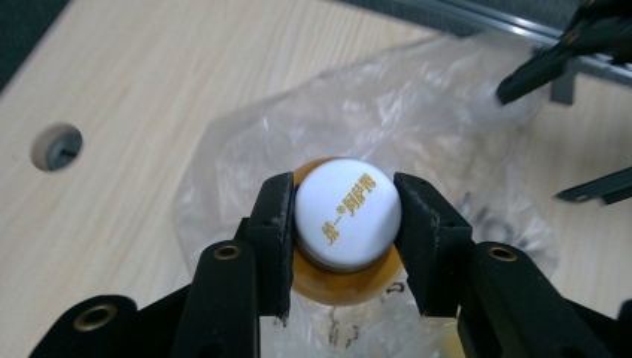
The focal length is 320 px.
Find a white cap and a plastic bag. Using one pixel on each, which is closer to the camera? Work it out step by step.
White cap: pixel (348, 206), depth ~ 9.1 cm
Plastic bag: pixel (403, 111), depth ~ 30.5 cm
Comparison: 9.1 < 30.5
Closer: white cap
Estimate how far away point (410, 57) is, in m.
0.33
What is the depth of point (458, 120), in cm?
30.3
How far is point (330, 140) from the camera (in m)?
0.30
